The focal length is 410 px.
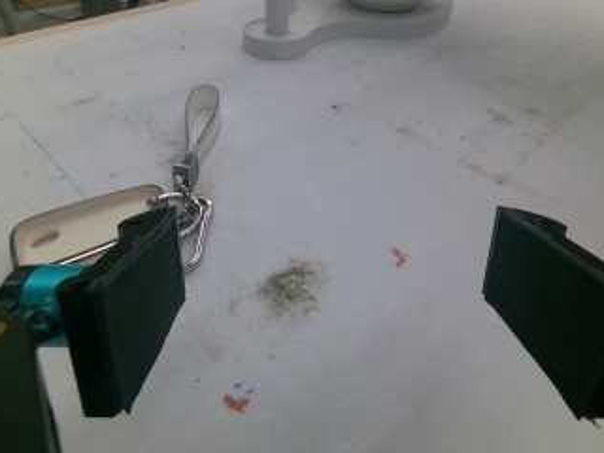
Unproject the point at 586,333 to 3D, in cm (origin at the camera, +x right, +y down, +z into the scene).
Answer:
(5.1, 1.9, 7.3)

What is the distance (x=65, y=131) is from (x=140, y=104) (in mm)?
52

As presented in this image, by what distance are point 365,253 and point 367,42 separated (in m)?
0.253

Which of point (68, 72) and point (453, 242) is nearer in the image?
point (453, 242)

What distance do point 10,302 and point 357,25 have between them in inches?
14.60

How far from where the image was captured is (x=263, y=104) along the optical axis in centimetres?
28.7

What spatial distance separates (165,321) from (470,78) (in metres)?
0.324

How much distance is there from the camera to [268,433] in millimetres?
139

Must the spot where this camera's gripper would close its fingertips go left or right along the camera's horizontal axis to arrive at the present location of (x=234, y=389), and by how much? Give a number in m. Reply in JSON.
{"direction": "left", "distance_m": 0.033}

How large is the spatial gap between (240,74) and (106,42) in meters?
0.131

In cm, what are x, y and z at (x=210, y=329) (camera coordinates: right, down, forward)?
(-3.7, 4.1, 16.5)

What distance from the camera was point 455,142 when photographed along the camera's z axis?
0.265 metres

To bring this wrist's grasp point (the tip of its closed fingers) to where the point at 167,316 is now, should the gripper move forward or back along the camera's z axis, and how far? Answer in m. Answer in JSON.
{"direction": "back", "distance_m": 0.021}

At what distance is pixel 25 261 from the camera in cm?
16.8

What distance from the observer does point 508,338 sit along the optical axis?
0.551 ft

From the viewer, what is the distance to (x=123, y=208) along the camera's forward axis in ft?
0.626

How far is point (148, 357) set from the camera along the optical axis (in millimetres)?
82

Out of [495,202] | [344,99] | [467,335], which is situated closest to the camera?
[467,335]

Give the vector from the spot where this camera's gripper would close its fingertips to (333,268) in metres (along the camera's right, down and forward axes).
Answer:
(0.006, 0.012, 0.075)

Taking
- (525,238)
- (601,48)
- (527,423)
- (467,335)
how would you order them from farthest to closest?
(601,48)
(467,335)
(527,423)
(525,238)

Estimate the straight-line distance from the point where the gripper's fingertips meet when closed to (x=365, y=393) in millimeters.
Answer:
66

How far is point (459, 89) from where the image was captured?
1.037 feet

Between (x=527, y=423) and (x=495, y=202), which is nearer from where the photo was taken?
(x=527, y=423)

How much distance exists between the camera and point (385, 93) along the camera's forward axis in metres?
0.308

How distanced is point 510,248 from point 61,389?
147mm

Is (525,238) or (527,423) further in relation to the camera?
(527,423)

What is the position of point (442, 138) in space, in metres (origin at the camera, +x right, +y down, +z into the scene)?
(0.092, -0.057, 0.268)
